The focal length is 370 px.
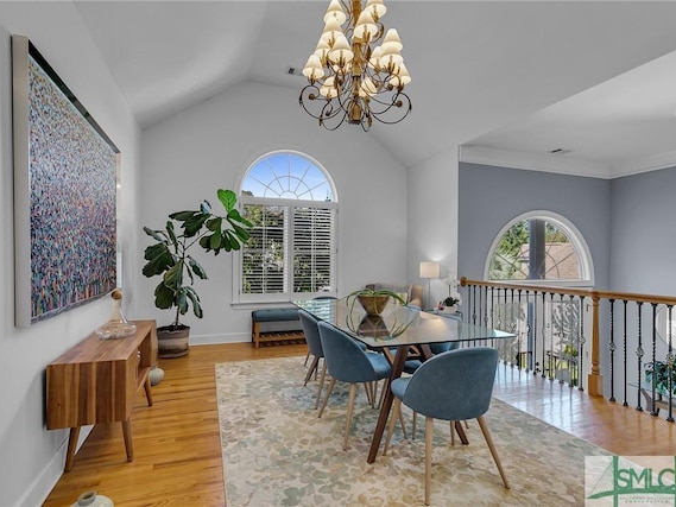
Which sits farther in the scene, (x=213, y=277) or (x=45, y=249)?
(x=213, y=277)

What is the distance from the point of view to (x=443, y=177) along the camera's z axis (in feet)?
18.5

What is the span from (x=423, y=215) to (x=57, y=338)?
5.14 meters

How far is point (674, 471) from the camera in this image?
2.26m

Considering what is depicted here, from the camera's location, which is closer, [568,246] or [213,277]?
[213,277]

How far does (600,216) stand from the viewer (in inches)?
253

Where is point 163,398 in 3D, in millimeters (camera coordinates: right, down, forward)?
(-1580, 1310, 3288)

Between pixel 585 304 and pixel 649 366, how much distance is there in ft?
3.59

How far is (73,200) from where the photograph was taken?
86.8 inches

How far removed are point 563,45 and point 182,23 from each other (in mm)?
3314

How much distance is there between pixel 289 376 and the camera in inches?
153

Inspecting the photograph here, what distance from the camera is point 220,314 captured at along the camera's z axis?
17.6 feet

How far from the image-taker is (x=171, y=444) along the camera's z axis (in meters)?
2.49

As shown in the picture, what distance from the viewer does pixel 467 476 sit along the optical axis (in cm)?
216

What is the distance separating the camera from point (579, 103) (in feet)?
13.9

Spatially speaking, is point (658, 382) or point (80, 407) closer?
point (80, 407)

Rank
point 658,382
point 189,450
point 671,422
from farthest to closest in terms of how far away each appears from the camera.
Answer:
point 658,382 → point 671,422 → point 189,450

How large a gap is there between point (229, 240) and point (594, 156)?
18.9 feet

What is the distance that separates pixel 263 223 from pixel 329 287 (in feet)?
4.92

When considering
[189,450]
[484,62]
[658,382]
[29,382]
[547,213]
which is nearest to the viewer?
[29,382]

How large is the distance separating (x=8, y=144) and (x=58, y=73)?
2.73 feet

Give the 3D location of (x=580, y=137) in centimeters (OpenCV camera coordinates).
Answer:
(333, -160, 519)

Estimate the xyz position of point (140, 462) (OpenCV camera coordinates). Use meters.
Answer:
(-1.23, 1.30, 2.26)
